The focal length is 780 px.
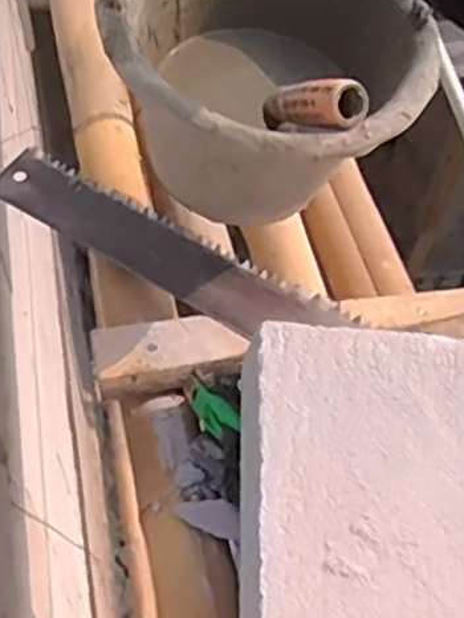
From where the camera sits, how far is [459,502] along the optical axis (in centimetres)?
50.9

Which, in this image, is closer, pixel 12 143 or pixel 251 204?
pixel 251 204

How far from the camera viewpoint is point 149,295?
734 millimetres

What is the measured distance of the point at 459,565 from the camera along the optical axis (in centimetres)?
48.9

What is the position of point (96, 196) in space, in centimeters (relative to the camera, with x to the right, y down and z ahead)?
(-12.7, -10.6, 72.8)

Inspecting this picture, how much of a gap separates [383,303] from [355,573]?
0.286m

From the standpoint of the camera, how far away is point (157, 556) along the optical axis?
610mm

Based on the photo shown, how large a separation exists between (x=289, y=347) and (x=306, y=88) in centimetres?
17.8

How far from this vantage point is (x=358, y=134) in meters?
0.502

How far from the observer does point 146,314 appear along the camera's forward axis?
733mm

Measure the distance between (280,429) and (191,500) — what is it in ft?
0.444

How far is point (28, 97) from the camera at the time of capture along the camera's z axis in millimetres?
1721

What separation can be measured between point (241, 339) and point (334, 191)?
259 mm

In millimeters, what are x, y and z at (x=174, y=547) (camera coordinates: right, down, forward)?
(-44, 179, 606)

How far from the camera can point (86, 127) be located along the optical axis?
843 mm

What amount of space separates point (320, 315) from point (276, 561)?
0.255 m

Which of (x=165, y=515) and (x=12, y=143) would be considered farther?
(x=12, y=143)

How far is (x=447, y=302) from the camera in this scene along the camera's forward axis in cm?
70.4

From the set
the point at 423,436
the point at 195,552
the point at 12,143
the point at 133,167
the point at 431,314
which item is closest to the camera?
the point at 423,436

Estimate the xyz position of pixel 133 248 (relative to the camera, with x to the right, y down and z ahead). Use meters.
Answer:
(-0.089, -0.055, 0.705)

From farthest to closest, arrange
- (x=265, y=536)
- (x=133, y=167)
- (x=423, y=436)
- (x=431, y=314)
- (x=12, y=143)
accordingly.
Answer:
(x=12, y=143)
(x=133, y=167)
(x=431, y=314)
(x=423, y=436)
(x=265, y=536)

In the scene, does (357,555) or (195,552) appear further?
(195,552)

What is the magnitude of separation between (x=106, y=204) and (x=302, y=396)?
0.301m
